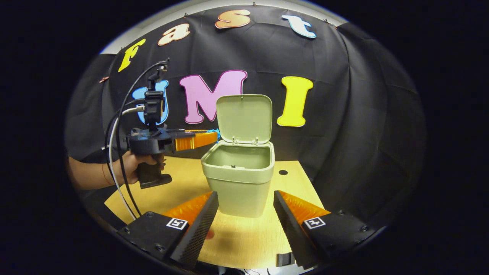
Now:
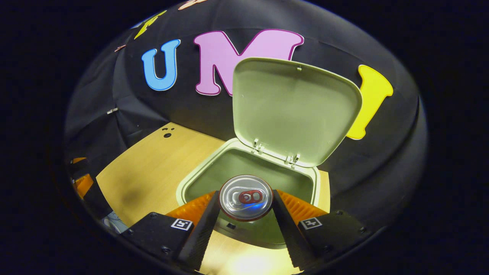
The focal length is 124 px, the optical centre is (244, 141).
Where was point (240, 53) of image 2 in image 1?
[212, 91]
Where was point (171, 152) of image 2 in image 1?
[171, 173]
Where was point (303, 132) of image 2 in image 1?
[253, 124]
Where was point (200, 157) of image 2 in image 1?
[197, 172]
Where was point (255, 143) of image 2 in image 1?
[233, 139]
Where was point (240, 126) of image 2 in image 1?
[223, 132]
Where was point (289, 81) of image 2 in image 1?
[239, 103]
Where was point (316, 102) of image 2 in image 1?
[253, 109]
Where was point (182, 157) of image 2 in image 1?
[182, 174]
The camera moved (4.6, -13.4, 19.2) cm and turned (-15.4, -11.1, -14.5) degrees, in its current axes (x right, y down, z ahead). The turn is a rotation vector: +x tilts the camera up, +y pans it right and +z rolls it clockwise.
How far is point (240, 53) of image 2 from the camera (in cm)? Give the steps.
Match in image 1: (212, 91)
Lens distortion: too large to triangulate
Depth ≈ 27.8 cm
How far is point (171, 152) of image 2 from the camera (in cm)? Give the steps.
Match in image 1: (171, 173)
Lens distortion: too large to triangulate
Depth ≈ 57.3 cm
